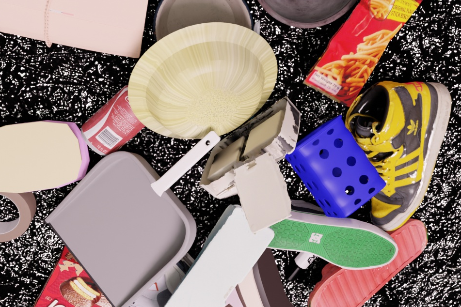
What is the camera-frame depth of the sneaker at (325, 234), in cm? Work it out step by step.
Edges: (270, 226), (392, 260)
Actual size across the line of sight ≈ 19.6 cm
Apparent size = √((392 - 270)² + (260 - 226)²) = 127 px
Focal length ≈ 440 px
Distance from the camera = focal length · actual size / apparent size = 440 · 19.6 / 127 = 67.9 cm
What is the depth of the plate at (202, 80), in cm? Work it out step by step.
Edges: (128, 81), (276, 80)
Actual size across the line of sight ≈ 17.7 cm
Apparent size = √((276 - 128)² + (81 - 80)²) = 148 px
Distance from the camera = focal length · actual size / apparent size = 440 · 17.7 / 148 = 52.6 cm
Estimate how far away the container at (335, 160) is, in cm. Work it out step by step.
Edges: (311, 132), (362, 205)
Actual size across the line of sight ≈ 12.4 cm
Apparent size = √((362 - 311)² + (205 - 132)²) = 89 px
Distance from the camera = focal length · actual size / apparent size = 440 · 12.4 / 89 = 61.3 cm
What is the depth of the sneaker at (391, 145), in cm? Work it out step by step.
Edges: (430, 82), (384, 230)
Actual size across the line of sight ≈ 22.8 cm
Apparent size = √((430 - 384)² + (230 - 82)²) = 155 px
Distance from the camera = focal length · actual size / apparent size = 440 · 22.8 / 155 = 64.7 cm
